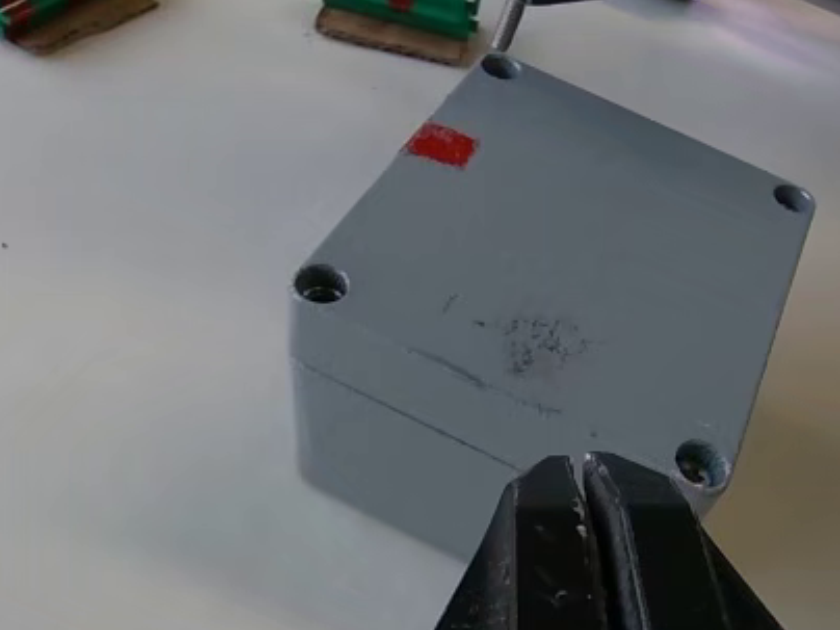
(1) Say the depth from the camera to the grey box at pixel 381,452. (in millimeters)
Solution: 142 mm
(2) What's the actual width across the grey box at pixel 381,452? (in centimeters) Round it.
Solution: 7 cm
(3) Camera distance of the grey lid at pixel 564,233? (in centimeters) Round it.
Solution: 14 cm
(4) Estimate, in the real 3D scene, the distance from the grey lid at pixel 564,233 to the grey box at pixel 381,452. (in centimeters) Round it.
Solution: 5 cm
